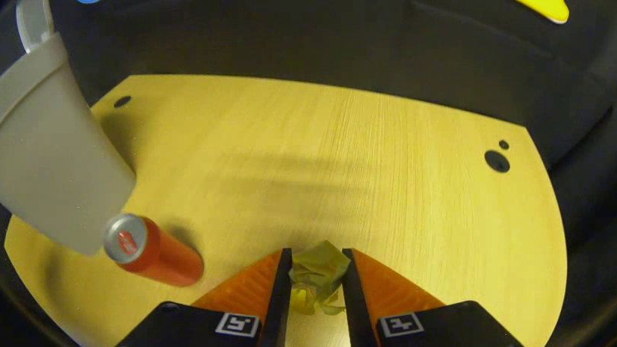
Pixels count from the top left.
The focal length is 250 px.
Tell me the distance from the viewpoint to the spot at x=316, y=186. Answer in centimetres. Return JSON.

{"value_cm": 31.4}

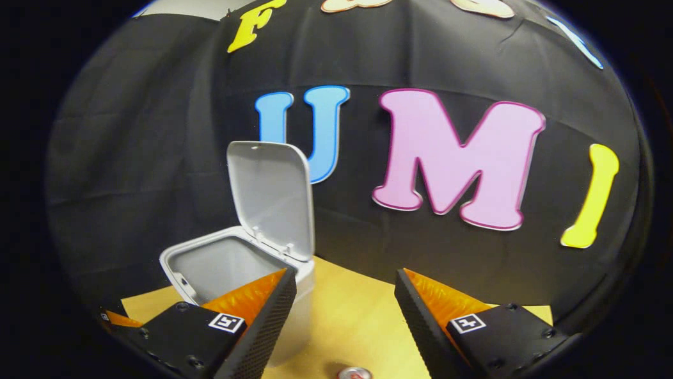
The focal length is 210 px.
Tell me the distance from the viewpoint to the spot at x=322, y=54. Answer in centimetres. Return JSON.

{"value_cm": 44.2}

